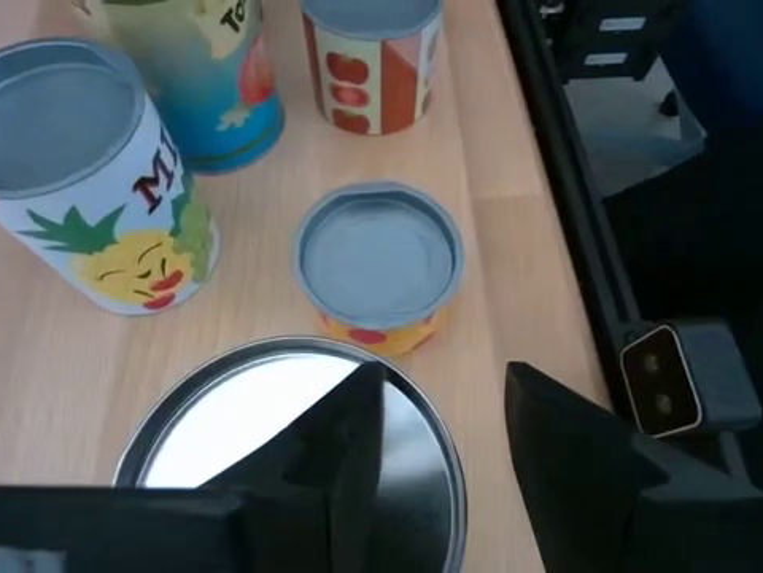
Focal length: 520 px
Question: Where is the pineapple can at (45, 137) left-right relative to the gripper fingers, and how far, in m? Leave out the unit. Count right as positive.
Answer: -0.120

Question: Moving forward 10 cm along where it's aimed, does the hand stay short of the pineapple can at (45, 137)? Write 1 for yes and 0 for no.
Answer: 0

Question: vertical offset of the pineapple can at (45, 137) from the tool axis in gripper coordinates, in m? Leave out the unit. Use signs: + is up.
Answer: 0.046

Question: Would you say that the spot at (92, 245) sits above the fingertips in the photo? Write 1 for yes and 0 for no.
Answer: 1

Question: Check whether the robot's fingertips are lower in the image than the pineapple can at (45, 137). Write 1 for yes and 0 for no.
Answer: 1

